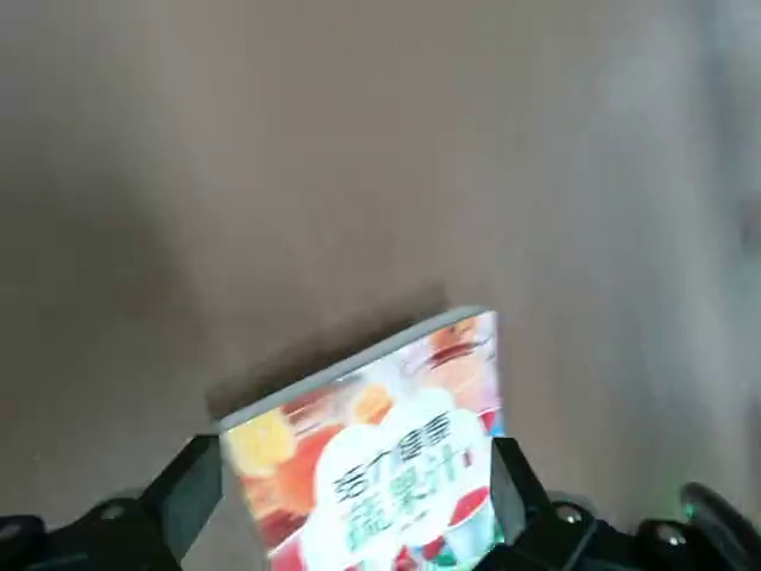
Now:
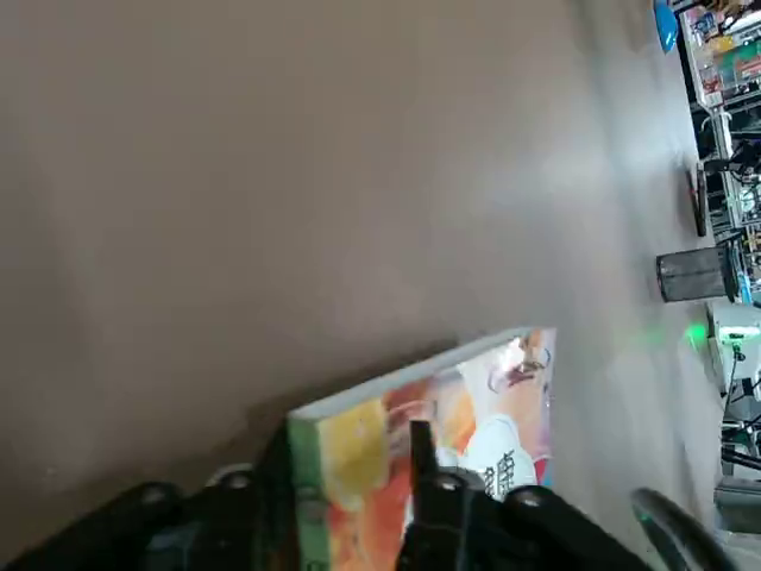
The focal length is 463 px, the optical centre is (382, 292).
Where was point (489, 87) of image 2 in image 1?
[509, 82]
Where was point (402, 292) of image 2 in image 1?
[390, 296]
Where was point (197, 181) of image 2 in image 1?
[223, 249]
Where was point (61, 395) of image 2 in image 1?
[154, 385]
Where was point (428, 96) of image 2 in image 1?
[430, 119]
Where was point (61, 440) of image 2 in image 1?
[156, 408]
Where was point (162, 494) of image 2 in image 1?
on the gripper
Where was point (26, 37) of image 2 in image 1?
[119, 191]
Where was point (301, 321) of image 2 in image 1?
[300, 329]
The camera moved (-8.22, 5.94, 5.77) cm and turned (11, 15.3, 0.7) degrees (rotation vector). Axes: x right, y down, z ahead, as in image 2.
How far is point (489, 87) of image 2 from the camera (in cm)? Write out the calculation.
Same point in image 1: (509, 82)
Lens distortion: small
With the camera's turn undone = (509, 82) rotated by (-11, -15.3, -0.7) degrees = (376, 187)
Parallax in x = 376 - 489 = -113 px
Pixels from centre = 376 - 382 = -6 px
Depth = (focal length * move right - pixels from centre * move ahead) / parallax = (463 * (-8.22) - (-6) * 5.77) / (-113) = (-3805.86 - (-34.62)) / (-113) = -3771.24 / (-113) = 33.4 cm
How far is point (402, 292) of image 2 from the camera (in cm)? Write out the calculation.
Same point in image 1: (390, 296)
Lens distortion: small
With the camera's turn undone = (390, 296) rotated by (-11, -15.3, -0.7) degrees = (263, 389)
Parallax in x = 263 - 402 = -139 px
Pixels from centre = 263 - 382 = -119 px
Depth = (focal length * move right - pixels from centre * move ahead) / parallax = (463 * (-8.22) - (-119) * 5.77) / (-139) = (-3805.86 - (-686.63)) / (-139) = -3119.23 / (-139) = 22.4 cm
